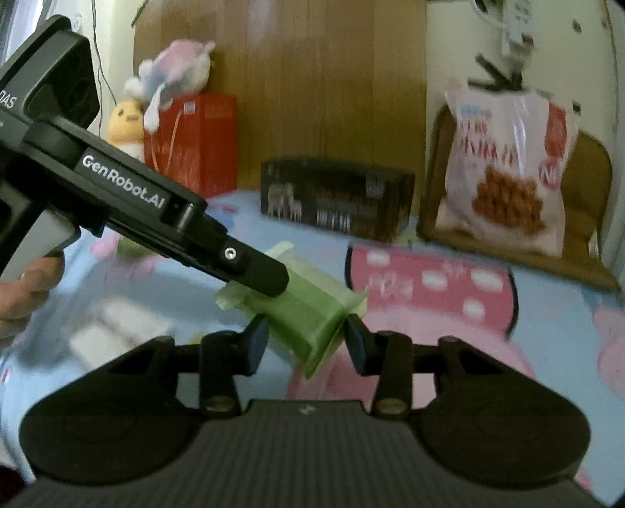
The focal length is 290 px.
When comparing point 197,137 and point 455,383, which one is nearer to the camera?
point 455,383

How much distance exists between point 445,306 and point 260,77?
517 mm

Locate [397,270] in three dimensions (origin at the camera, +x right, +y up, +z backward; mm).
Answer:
(96, -21, -292)

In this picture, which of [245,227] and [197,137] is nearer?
[245,227]

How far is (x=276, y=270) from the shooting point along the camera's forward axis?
0.14 meters

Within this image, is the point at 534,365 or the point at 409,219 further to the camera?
the point at 409,219

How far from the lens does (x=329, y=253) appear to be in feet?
1.07

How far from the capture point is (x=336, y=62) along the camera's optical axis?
429 mm

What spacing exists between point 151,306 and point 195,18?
652mm

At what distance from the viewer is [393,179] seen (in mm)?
322

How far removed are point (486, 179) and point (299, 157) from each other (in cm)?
33.7

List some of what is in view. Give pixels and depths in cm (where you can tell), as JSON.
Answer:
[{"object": "wooden headboard", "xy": [313, 86], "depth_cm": 46.6}, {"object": "red gift bag", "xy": [191, 137], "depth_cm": 46.7}, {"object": "green packet", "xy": [309, 313], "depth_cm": 14.0}, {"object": "brown cushion", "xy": [590, 184]}]

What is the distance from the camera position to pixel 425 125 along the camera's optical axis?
0.42 meters

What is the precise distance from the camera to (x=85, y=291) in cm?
23.3

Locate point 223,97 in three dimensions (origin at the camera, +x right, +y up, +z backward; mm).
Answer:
(-152, 286, -478)

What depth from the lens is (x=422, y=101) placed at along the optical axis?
401 mm

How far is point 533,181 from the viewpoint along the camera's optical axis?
30.3cm
